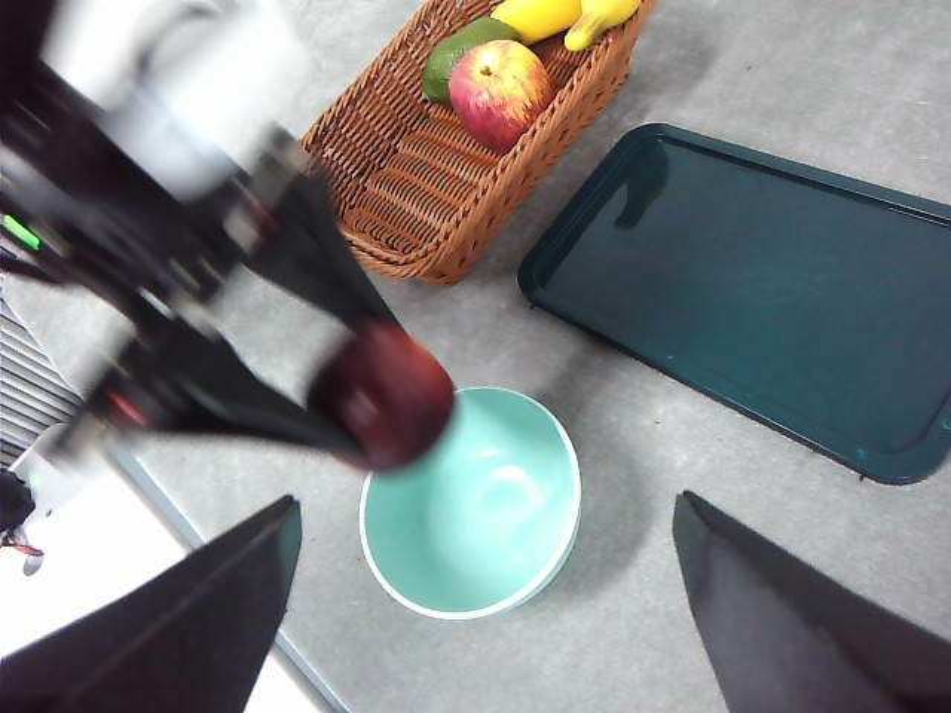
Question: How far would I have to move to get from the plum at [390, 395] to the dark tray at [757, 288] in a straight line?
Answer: 259 millimeters

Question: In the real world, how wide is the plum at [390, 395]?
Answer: 42 millimeters

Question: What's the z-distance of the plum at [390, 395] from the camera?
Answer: 231 millimeters

